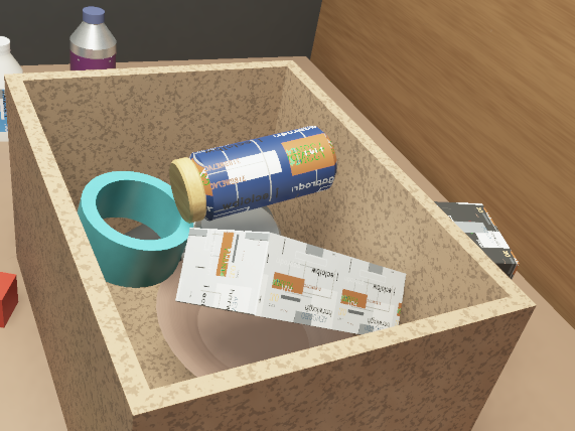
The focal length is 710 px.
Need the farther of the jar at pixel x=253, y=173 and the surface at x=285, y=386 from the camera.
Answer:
jar at pixel x=253, y=173
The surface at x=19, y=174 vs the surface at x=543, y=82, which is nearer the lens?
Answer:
surface at x=19, y=174
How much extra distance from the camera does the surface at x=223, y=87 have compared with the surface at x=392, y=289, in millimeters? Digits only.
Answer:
136
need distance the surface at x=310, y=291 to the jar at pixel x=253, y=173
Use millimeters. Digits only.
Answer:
130
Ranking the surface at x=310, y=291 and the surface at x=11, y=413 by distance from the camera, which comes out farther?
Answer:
surface at x=11, y=413
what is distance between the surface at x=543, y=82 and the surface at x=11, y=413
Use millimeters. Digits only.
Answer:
682
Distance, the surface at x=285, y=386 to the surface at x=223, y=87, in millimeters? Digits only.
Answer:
404
